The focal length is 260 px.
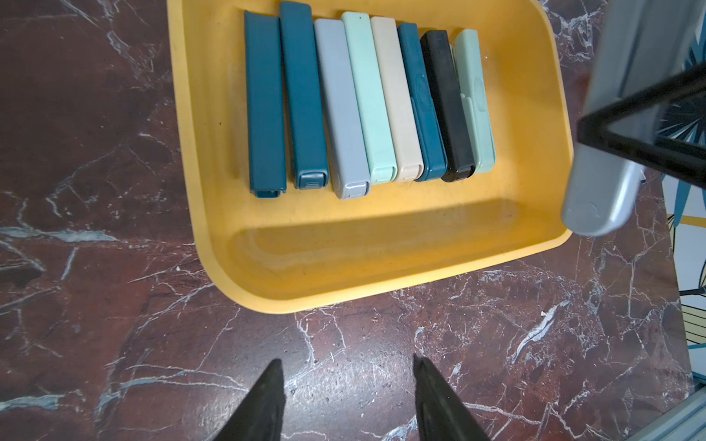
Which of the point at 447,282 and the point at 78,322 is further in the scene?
the point at 447,282

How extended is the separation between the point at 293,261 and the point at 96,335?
0.143 metres

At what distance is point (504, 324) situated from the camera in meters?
0.322

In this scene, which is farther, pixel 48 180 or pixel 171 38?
pixel 48 180

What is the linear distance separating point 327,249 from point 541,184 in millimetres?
252

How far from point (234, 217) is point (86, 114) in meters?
0.123

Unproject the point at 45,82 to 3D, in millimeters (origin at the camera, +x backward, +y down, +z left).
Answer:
(-182, -91, 218)

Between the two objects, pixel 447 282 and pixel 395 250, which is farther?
pixel 447 282

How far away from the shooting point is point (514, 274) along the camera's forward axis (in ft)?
1.098

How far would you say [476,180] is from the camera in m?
0.318

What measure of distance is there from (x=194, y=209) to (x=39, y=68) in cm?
16.6

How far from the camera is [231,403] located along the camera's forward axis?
21.0cm

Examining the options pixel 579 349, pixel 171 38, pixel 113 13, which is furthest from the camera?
pixel 579 349

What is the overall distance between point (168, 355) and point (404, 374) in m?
0.210

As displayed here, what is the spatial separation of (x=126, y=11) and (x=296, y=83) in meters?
0.142

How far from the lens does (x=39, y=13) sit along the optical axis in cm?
18.3

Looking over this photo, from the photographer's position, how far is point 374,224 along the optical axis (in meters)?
0.264

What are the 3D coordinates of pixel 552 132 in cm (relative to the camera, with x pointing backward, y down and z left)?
(-28.9, -9.0, -21.5)

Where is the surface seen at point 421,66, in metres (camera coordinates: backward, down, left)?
(-0.257, -0.140, -0.066)

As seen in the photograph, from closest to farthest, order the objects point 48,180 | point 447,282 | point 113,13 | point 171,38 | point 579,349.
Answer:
point 171,38
point 48,180
point 113,13
point 447,282
point 579,349

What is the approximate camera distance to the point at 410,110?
0.247 meters

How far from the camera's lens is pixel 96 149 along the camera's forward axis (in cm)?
19.0

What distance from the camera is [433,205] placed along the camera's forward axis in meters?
0.292
